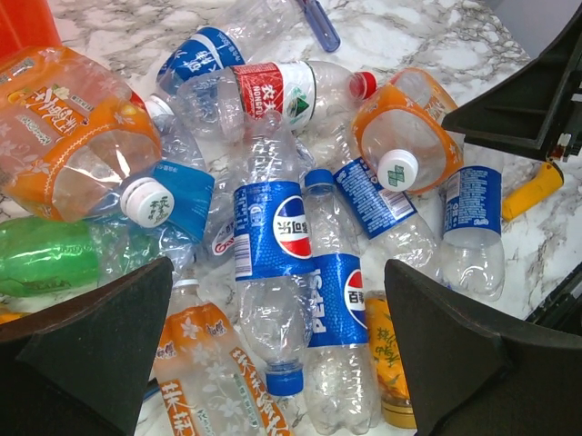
Input: Depth to the surface at <307, 39>, please. [centimetres] Round it.
Output: 46 cm.
Input: Measure how far the surface at <349, 80> and the surface at <220, 225> are from each other. [centimetres] Round it.
Output: 24 cm.
Input: The surface at <529, 258> is further than the surface at <274, 89> by how much in centimetres? Round it.
Output: 10 cm.
Input: If I'm looking through this camera, how far away is the surface at <347, 75> in centimetres? Round it.
Output: 41 cm.
Input: distance the surface at <347, 75> and the surface at <529, 258>
[centimetres] Round it.
Output: 32 cm.
Input: What distance separates the surface at <349, 80> from the camera in centimetres? Round it.
Output: 42 cm.
Input: Estimate, in the real 3D scene, the distance from the surface at <274, 89> to the surface at <566, 252>. [centimetres] Round it.
Output: 43 cm.
